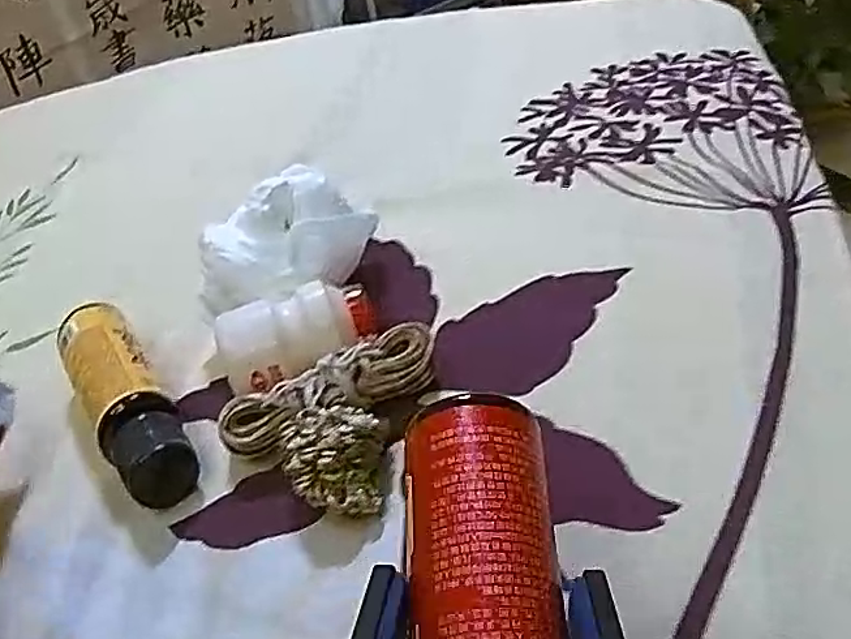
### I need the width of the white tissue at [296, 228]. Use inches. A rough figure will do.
2 inches

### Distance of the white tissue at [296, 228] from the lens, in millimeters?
207 millimeters

